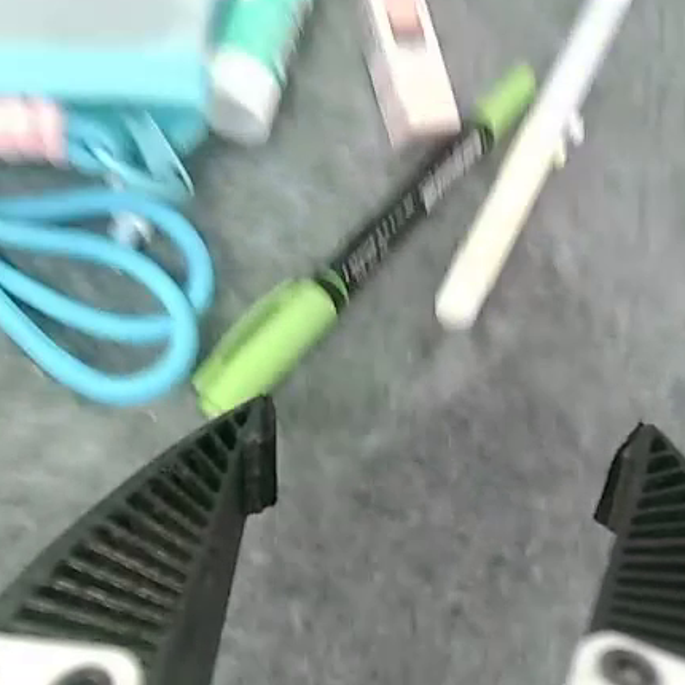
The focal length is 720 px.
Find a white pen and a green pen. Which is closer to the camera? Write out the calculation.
White pen: pixel (534, 140), depth ≈ 21.0 cm
Green pen: pixel (356, 266), depth ≈ 18.6 cm
Comparison: 18.6 < 21.0
Answer: green pen
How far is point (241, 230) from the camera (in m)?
0.189
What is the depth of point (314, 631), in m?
0.168
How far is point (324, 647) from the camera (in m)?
0.168
